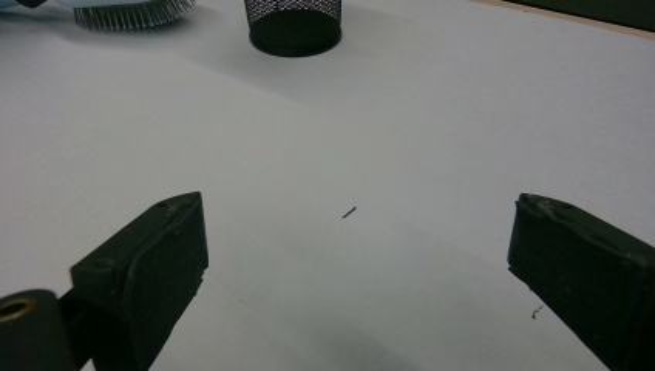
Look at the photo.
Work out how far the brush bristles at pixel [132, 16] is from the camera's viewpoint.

Roughly 30 cm

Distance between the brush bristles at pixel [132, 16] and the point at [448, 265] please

Roughly 33 cm

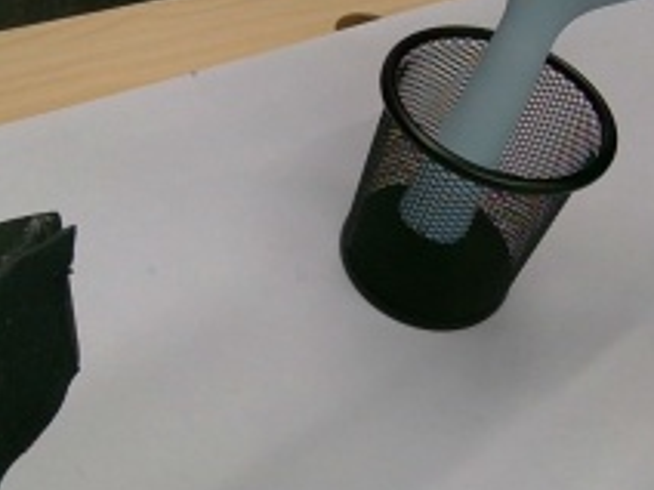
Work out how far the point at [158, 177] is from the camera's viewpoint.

Roughly 32 cm

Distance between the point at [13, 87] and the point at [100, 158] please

Roughly 9 cm

